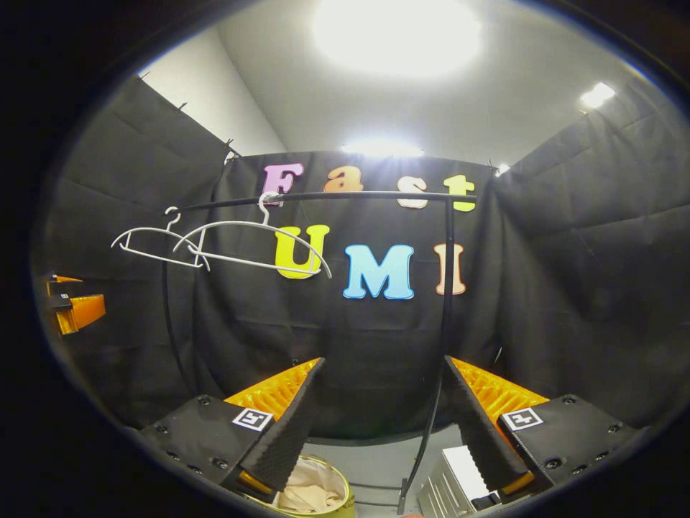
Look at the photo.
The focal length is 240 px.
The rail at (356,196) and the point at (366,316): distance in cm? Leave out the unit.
76.5
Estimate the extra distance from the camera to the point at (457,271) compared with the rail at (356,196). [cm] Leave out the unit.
59.5
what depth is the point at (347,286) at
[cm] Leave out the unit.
111.1
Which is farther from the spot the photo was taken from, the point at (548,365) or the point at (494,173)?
point at (494,173)
